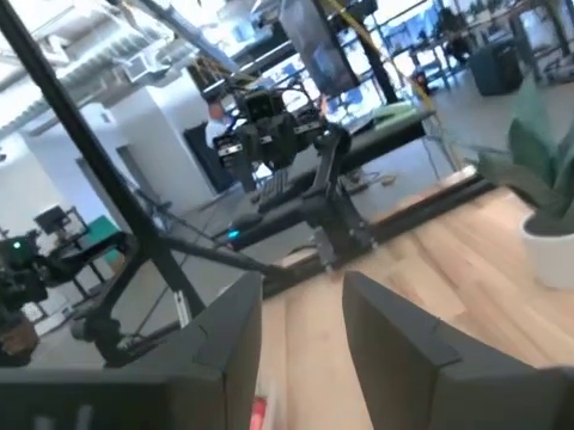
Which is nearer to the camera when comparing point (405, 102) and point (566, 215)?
point (566, 215)

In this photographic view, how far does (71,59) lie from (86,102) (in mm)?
728

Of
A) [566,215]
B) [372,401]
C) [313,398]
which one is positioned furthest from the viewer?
[313,398]

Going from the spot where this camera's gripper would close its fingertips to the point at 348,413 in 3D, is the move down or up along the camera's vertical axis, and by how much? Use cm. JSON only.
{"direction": "down", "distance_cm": 21.8}

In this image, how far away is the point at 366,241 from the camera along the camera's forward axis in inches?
31.96

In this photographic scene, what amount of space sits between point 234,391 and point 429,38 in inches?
212.82

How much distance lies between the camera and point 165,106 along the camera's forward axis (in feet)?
17.349

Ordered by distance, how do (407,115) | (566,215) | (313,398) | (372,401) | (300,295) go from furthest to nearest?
(407,115)
(300,295)
(313,398)
(566,215)
(372,401)

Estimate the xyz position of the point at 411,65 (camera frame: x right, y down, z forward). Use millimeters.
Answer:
(1533, -1849, 4838)

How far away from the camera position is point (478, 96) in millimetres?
5066

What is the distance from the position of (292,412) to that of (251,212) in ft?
2.785

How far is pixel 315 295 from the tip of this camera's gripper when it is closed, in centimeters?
67.2

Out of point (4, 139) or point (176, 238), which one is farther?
point (4, 139)

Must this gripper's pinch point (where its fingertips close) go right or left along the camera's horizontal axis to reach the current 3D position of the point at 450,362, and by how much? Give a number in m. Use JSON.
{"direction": "right", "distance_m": 0.019}

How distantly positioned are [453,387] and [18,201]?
5769 millimetres

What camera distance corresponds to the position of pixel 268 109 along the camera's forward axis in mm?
652

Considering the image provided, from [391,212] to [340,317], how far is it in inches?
13.80

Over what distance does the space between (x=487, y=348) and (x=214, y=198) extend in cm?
556.8

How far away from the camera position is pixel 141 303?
157.99 inches

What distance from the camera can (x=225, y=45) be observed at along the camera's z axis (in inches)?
196.26

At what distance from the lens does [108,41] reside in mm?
4423

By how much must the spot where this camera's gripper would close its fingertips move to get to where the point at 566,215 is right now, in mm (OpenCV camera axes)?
(319, -19, 353)

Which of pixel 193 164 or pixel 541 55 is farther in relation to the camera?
pixel 193 164

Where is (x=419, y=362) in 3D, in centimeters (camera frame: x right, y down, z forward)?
(2.2, 2.5, 6.5)

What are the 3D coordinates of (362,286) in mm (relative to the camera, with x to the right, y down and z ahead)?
(18, 17, 95)

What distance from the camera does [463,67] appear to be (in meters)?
4.727

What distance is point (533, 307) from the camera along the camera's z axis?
47.7 centimetres
